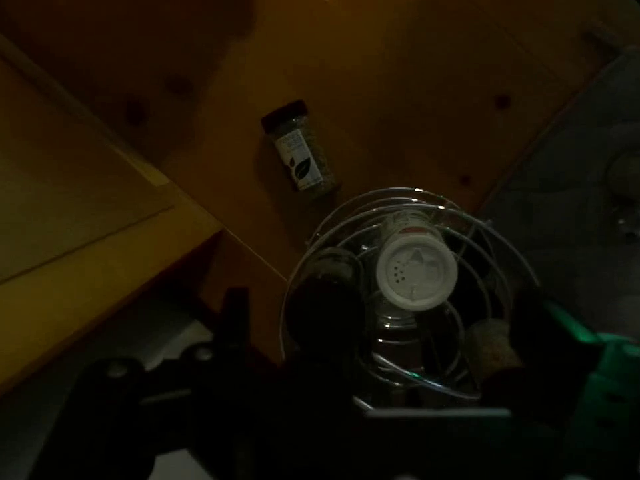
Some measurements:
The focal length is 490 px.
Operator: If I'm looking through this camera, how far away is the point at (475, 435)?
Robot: 9.3 cm
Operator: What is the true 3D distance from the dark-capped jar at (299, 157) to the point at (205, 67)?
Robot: 13.7 cm
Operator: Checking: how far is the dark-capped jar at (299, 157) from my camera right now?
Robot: 44.3 cm
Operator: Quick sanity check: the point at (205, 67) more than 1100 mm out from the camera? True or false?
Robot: False
